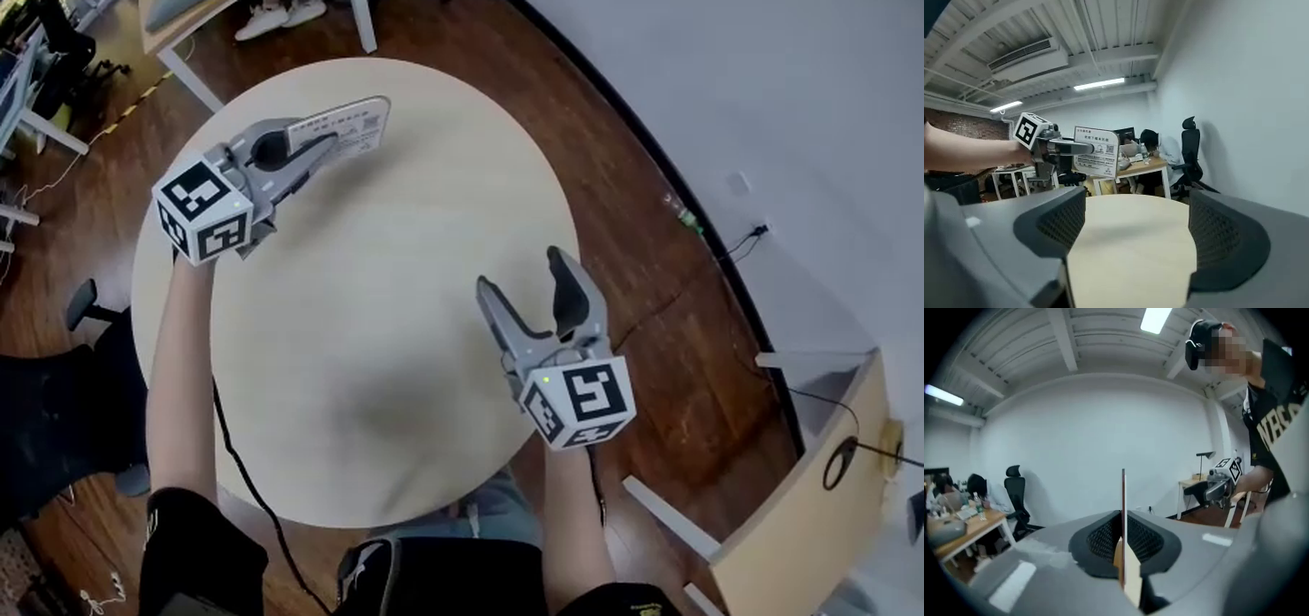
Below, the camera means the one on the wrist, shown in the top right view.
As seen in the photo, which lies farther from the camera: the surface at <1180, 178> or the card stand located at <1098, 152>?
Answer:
surface at <1180, 178>
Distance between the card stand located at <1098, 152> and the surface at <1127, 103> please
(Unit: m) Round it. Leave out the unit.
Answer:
4.0
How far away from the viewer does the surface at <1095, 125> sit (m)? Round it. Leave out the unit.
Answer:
4.2
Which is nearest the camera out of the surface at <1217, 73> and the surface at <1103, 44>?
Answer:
surface at <1217, 73>
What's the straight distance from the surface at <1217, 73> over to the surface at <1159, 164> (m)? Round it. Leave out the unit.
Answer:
1.1
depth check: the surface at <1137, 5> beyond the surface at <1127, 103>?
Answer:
no
